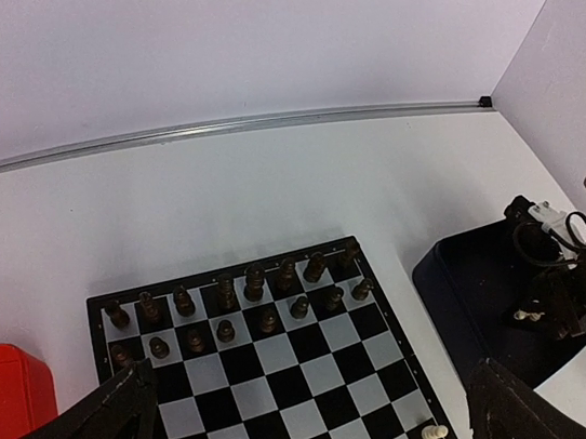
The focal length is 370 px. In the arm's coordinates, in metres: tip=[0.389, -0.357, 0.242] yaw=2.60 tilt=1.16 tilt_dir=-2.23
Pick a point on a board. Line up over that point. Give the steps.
Board: pixel (327, 389)
Going straight down, the gripper lands at: (247, 432)
Error right in the picture ~ 0.066 m
Error up in the picture ~ 0.041 m
Picture right, in the arm's axes = (cos(yaw), sin(yaw)) = (cos(2.60), sin(2.60)) = (-0.857, 0.516)
Picture up, in the arm's axes = (-sin(yaw), cos(yaw)) = (-0.516, -0.857)
Move = error right * picture right + error up * picture up = 0.066 * (-0.857, 0.516) + 0.041 * (-0.516, -0.857) = (-0.078, -0.001) m
New position = tip + move = (0.389, -0.357) + (-0.078, -0.001) = (0.311, -0.358) m
Distance to move = sqrt((-0.078)**2 + (-0.001)**2) = 0.078 m
Lined up before the move (within 0.02 m)? 0.078 >= 0.02, so no
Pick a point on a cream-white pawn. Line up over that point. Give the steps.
Cream-white pawn: pixel (433, 433)
Going straight down, the gripper lands at: (247, 432)
Error right in the picture ~ 0.159 m
Error up in the picture ~ -0.004 m
Picture right, in the arm's axes = (cos(yaw), sin(yaw)) = (cos(2.60), sin(2.60)) = (-0.857, 0.516)
Picture up, in the arm's axes = (-sin(yaw), cos(yaw)) = (-0.516, -0.857)
Move = error right * picture right + error up * picture up = 0.159 * (-0.857, 0.516) + (-0.004) * (-0.516, -0.857) = (-0.134, 0.085) m
New position = tip + move = (0.389, -0.357) + (-0.134, 0.085) = (0.255, -0.272) m
Distance to move = sqrt((-0.134)**2 + 0.085**2) = 0.159 m
Lined up before the move (within 0.02 m)? 0.159 >= 0.02, so no
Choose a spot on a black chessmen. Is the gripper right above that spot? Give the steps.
Black chessmen: pixel (315, 269)
Going straight down, the gripper lands at: (247, 432)
Error right in the picture ~ 0.049 m
Error up in the picture ~ 0.146 m
Picture right, in the arm's axes = (cos(yaw), sin(yaw)) = (cos(2.60), sin(2.60)) = (-0.857, 0.516)
Picture up, in the arm's axes = (-sin(yaw), cos(yaw)) = (-0.516, -0.857)
Move = error right * picture right + error up * picture up = 0.049 * (-0.857, 0.516) + 0.146 * (-0.516, -0.857) = (-0.117, -0.100) m
New position = tip + move = (0.389, -0.357) + (-0.117, -0.100) = (0.272, -0.457) m
Distance to move = sqrt((-0.117)**2 + (-0.100)**2) = 0.154 m
Lined up (within 0.02 m)? 0.154 >= 0.02, so no
